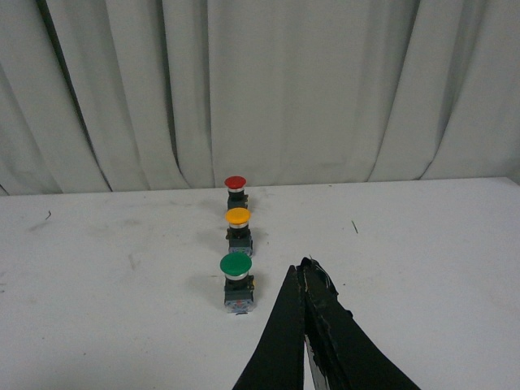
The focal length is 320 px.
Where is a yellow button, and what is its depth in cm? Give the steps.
Pixel: (239, 215)
Edge pixels: (225, 216), (249, 216)
Size in the image = 249 - 225 = 24 px
Real size ~ 3.6 cm
Depth = focal length * real size / size in the image = 320 * 3.6 / 24 = 48.0 cm
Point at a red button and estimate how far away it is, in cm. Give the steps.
Pixel: (233, 182)
Edge pixels: (224, 182), (245, 182)
Size in the image = 245 - 224 = 21 px
Real size ~ 3.7 cm
Depth = focal length * real size / size in the image = 320 * 3.7 / 21 = 56.4 cm
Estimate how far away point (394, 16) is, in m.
0.52
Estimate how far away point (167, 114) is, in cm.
59.6
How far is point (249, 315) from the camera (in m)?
0.41
